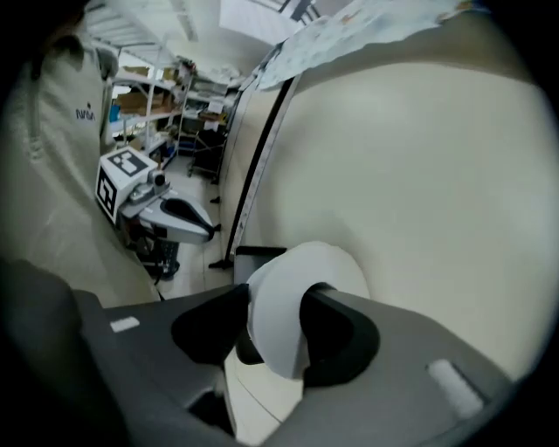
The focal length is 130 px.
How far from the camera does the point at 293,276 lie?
0.268 feet

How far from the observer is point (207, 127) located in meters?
2.207

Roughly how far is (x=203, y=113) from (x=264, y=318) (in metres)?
3.285

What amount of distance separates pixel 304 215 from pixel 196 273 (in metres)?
1.217

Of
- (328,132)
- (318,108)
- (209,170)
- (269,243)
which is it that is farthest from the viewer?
(209,170)

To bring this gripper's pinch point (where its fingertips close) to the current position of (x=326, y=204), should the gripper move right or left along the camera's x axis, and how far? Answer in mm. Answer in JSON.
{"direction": "right", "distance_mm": 77}

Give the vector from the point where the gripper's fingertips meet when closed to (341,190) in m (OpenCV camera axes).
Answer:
(0.090, -0.092, 0.051)

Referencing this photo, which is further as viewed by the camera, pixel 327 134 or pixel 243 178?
pixel 243 178

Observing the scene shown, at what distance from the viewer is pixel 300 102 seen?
1.075 feet

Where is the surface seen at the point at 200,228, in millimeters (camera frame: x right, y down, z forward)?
(-106, 10, 168)

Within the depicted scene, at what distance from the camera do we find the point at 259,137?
0.556 meters

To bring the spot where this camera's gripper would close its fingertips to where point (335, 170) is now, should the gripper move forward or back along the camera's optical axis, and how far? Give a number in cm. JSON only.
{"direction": "forward", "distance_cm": 6.5}

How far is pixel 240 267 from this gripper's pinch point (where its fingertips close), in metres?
0.116

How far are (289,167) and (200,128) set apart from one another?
10.144ft

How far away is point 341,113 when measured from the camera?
166mm

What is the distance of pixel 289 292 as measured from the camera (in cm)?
7.9

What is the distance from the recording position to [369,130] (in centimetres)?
12.1

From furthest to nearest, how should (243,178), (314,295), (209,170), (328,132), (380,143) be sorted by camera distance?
1. (209,170)
2. (243,178)
3. (328,132)
4. (380,143)
5. (314,295)

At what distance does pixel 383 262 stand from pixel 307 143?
26.4cm

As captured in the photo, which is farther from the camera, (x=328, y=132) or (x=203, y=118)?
(x=203, y=118)

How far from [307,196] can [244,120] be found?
1147 mm

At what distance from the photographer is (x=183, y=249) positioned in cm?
113.3

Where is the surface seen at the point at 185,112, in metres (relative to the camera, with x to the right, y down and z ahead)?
(-1.837, -2.182, 1.867)

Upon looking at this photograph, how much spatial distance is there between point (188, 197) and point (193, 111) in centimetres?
315.8

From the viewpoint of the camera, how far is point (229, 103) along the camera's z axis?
78.83 inches

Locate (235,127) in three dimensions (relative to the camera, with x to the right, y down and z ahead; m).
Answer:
(-0.492, -1.093, 1.323)
